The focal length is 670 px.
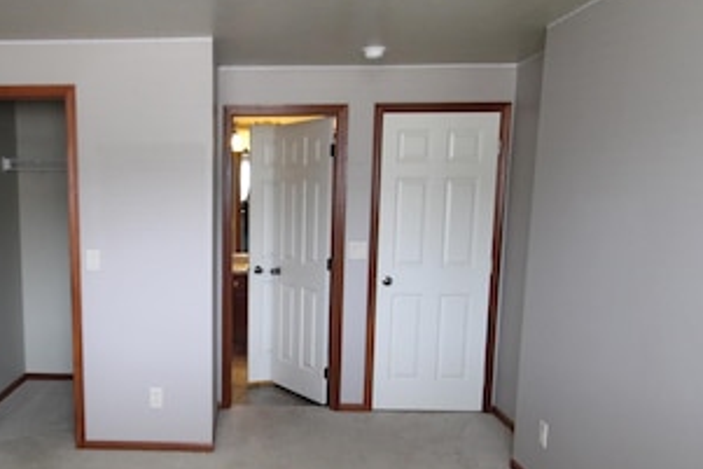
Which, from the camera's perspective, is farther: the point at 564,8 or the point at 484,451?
the point at 484,451

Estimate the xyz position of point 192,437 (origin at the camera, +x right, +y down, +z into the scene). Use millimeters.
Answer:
(-912, 1168, 3678)

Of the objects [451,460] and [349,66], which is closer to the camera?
[451,460]

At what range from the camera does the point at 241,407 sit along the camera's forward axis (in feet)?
15.0

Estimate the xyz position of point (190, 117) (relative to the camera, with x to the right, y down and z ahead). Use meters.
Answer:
(-0.87, -0.62, 3.60)

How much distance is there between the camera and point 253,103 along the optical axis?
448 centimetres

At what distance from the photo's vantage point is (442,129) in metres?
4.70

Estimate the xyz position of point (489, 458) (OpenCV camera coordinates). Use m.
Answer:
(0.75, 1.28, 3.90)

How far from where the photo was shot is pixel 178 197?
3.60m

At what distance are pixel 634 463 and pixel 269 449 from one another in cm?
192

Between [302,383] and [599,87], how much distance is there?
276 centimetres

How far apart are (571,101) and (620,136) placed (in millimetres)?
473

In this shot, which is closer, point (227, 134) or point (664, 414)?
point (664, 414)

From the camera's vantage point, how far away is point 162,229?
360 cm

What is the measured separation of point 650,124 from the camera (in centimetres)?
269

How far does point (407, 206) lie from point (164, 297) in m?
1.82

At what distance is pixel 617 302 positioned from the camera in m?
2.82

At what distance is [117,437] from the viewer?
3.61m

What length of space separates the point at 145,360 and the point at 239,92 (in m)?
1.88

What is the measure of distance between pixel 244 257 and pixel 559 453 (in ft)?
13.9

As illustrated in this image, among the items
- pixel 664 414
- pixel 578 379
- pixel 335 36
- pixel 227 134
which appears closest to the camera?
pixel 664 414

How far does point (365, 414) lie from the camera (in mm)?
4585

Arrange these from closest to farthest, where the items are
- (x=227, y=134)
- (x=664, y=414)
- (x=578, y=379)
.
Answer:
(x=664, y=414)
(x=578, y=379)
(x=227, y=134)
